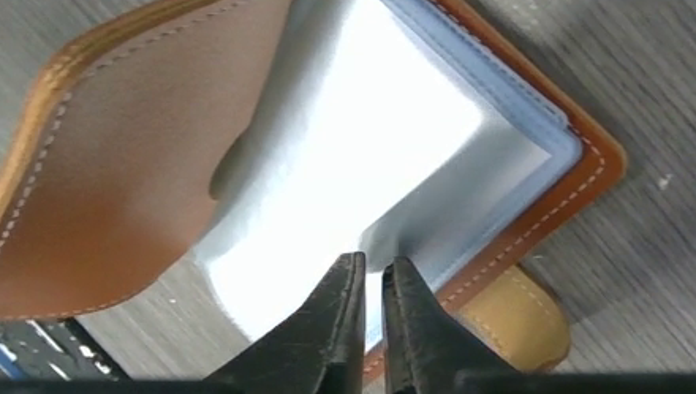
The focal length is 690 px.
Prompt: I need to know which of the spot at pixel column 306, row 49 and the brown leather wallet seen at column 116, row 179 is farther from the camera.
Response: the spot at pixel column 306, row 49

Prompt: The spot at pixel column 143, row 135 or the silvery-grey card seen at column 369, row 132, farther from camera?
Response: the silvery-grey card seen at column 369, row 132

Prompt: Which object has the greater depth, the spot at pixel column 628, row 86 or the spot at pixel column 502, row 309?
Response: the spot at pixel column 502, row 309

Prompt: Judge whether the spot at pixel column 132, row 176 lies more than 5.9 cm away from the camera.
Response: yes

